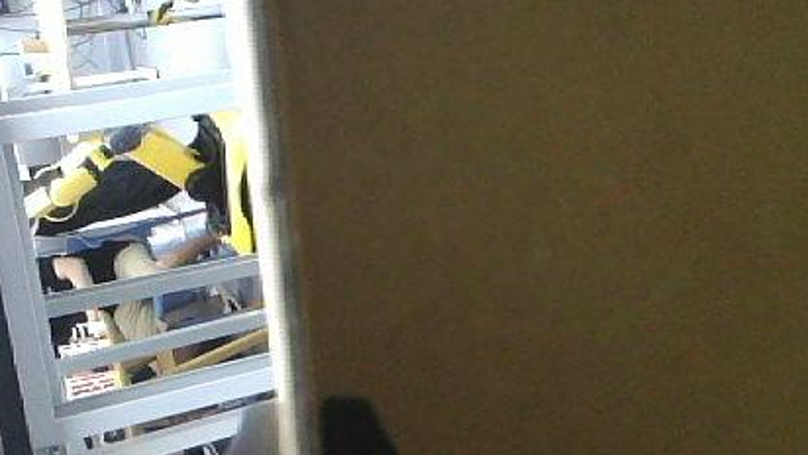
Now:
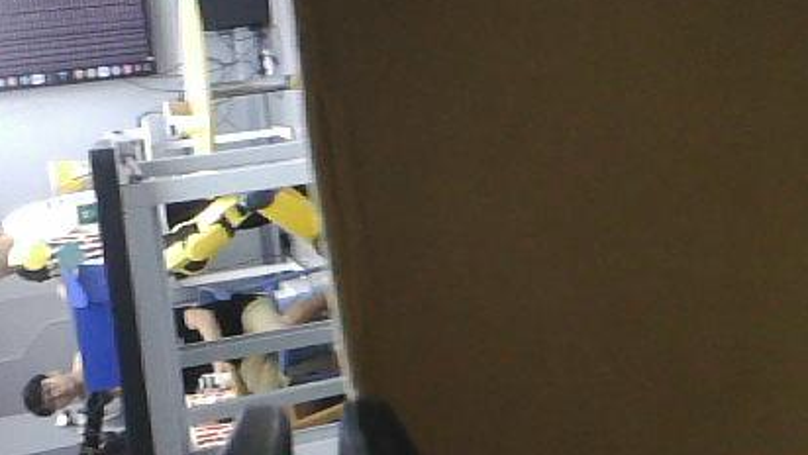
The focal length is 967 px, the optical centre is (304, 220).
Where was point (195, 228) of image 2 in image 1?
[58, 172]
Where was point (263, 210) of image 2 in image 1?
[132, 153]
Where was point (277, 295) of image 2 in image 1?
[150, 240]
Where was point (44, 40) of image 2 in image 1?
out of view
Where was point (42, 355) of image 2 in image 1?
out of view
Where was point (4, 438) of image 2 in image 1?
out of view
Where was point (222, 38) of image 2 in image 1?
out of view
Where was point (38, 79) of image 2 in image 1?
out of view
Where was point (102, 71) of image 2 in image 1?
out of view
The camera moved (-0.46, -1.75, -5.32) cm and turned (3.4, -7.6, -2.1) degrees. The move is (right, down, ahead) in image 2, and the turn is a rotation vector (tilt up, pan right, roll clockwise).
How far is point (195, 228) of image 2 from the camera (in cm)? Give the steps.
Same point in image 1: (58, 172)
Lens distortion: small
Corrected for the turn = (58, 172) rotated by (-3.4, 7.6, 2.1) degrees = (192, 224)
Parallax in y = 224 - 228 = -4 px, too small to triangulate
Depth ~ 354.4 cm
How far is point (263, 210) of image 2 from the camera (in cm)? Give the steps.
Same point in image 1: (132, 153)
Lens distortion: small
Corrected for the turn = (132, 153) rotated by (-3.4, 7.6, 2.1) degrees = (264, 207)
Parallax in y = 207 - 210 = -3 px, too small to triangulate
Depth ~ 352.2 cm
